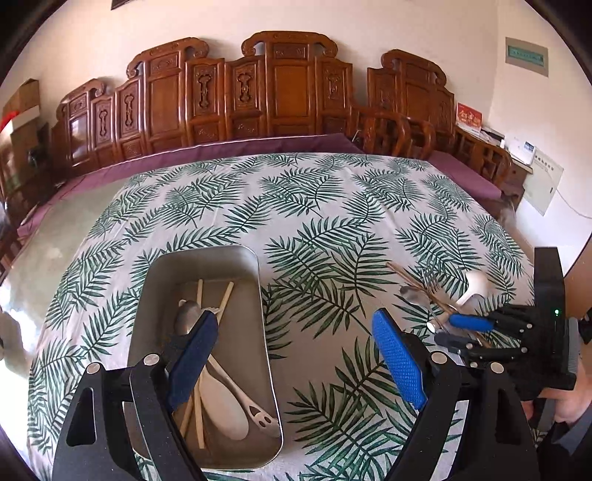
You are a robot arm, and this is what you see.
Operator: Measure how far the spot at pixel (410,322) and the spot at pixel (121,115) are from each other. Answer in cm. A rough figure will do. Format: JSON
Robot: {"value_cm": 159}
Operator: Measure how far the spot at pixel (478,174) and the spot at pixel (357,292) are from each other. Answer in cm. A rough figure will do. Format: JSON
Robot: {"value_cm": 131}
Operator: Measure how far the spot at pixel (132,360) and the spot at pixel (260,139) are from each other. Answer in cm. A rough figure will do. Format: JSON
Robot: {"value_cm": 113}
